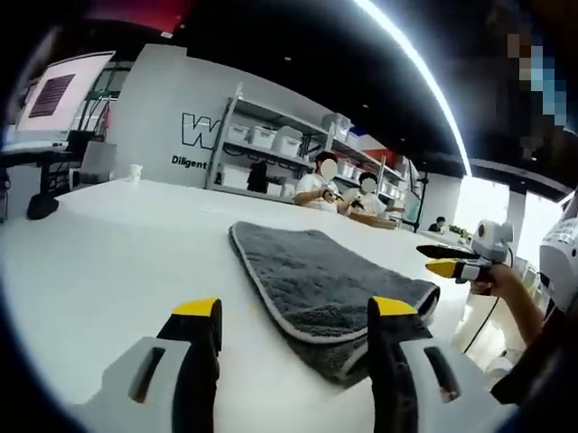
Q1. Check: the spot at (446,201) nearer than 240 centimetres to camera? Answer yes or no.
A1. No.

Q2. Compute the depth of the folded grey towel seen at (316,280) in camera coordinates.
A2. I'd estimate 23.1 centimetres.

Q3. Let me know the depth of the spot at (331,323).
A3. It's 14.2 centimetres away.

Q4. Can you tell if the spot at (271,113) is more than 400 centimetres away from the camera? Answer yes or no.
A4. No.

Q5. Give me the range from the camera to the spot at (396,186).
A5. 465.9 centimetres or so.

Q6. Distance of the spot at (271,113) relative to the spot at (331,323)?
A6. About 291.2 centimetres.

